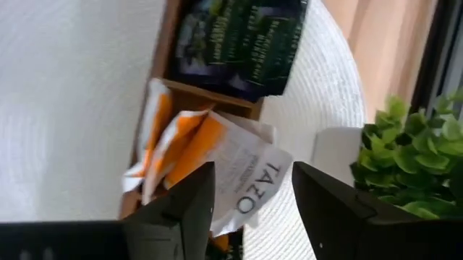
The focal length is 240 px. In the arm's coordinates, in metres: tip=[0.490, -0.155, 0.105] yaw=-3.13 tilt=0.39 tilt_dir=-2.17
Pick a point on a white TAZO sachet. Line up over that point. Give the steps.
White TAZO sachet: pixel (249, 173)
Spot straight below the gripper: (242, 159)
Offset right in the picture: about 0.004 m
Offset up in the picture: about -0.008 m
Picture right, in the arm's axes = (cos(yaw), sin(yaw)) = (cos(-3.13), sin(-3.13)) = (-1.000, -0.012)
Picture up, in the arm's axes = (-sin(yaw), cos(yaw)) = (0.012, -1.000)
Move = offset right * picture right + offset up * picture up = 0.004 * (-1.000, -0.012) + (-0.008) * (0.012, -1.000) = (-0.004, 0.008) m
Target = tip + move = (0.490, -0.155) + (-0.004, 0.008) = (0.486, -0.147) m
Length of the move = sqrt((-0.004)^2 + 0.008^2) = 0.009 m
Lined up before the move (within 0.02 m)? 0.009 < 0.02, so yes
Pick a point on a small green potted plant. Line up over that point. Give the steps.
Small green potted plant: pixel (412, 166)
Spot straight below the gripper: (242, 159)
Offset right in the picture: about 0.082 m
Offset up in the picture: about 0.000 m
Picture right, in the arm's axes = (cos(yaw), sin(yaw)) = (cos(-3.13), sin(-3.13)) = (-1.000, -0.012)
Picture up, in the arm's axes = (-sin(yaw), cos(yaw)) = (0.012, -1.000)
Move = offset right * picture right + offset up * picture up = 0.082 * (-1.000, -0.012) + 0.000 * (0.012, -1.000) = (-0.082, -0.001) m
Target = tip + move = (0.490, -0.155) + (-0.082, -0.001) = (0.408, -0.156) m
Length of the move = sqrt((-0.082)^2 + (-0.001)^2) = 0.082 m
Lined up before the move (within 0.02 m)? 0.082 >= 0.02, so no
